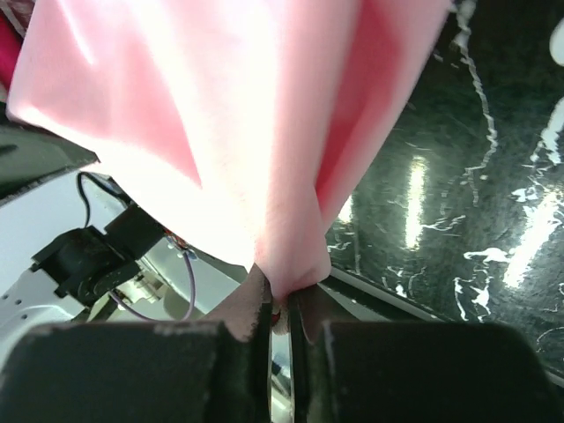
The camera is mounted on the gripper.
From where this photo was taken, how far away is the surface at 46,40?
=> Looks like 16.5 cm.
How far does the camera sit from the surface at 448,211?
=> It's about 16.2 cm away.
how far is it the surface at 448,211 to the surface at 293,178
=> Roughly 9.1 cm.
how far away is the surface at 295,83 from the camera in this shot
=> I'd estimate 10.9 cm.
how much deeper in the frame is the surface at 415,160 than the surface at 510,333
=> 12.0 cm behind.
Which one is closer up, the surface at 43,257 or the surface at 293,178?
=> I'd say the surface at 293,178.
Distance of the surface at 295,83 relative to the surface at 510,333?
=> Around 9.5 cm, point to point.
